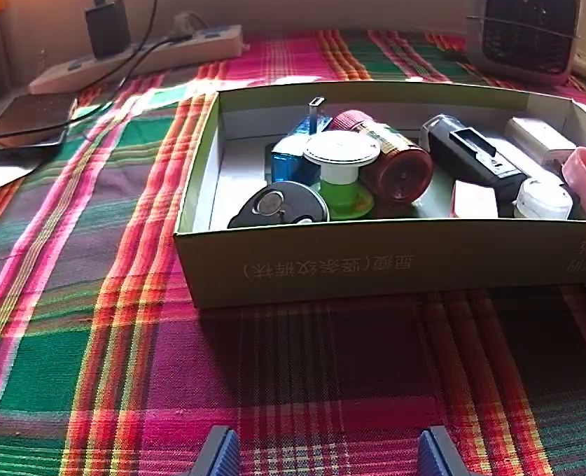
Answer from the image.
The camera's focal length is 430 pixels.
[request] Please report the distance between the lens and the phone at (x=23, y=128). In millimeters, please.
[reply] approx. 306 millimeters
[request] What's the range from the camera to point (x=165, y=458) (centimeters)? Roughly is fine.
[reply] approx. 12 centimeters
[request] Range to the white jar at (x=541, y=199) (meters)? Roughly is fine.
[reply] approx. 0.18 meters
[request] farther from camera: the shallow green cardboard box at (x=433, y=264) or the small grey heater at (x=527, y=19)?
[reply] the small grey heater
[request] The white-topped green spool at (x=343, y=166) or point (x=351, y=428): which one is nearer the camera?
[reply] point (x=351, y=428)
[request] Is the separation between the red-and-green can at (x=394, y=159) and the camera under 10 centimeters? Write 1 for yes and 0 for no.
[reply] 0
